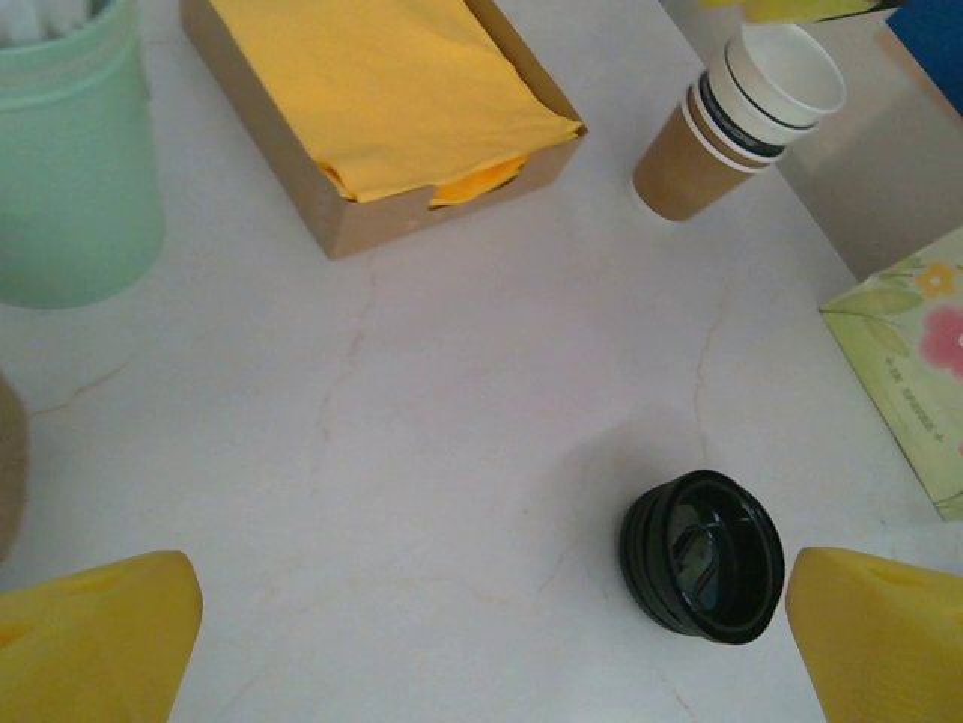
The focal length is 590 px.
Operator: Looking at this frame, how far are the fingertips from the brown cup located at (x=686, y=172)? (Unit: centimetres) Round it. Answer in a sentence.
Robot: The gap between the jaw tips and the brown cup located at (x=686, y=172) is about 43 cm.
